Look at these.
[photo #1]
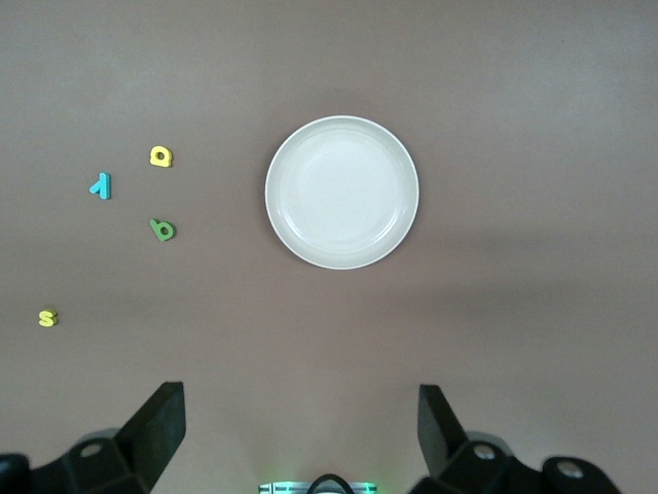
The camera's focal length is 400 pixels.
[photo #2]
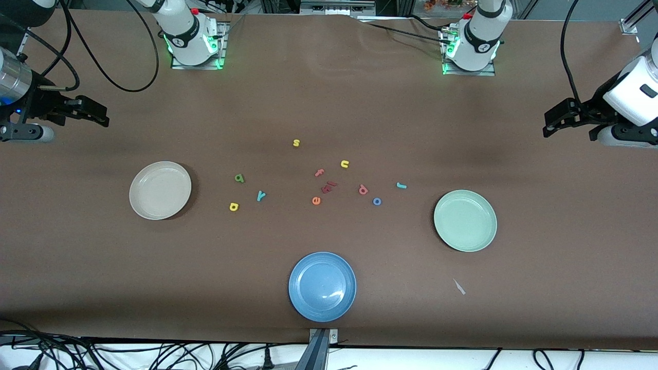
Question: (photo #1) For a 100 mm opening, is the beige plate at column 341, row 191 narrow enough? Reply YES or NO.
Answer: NO

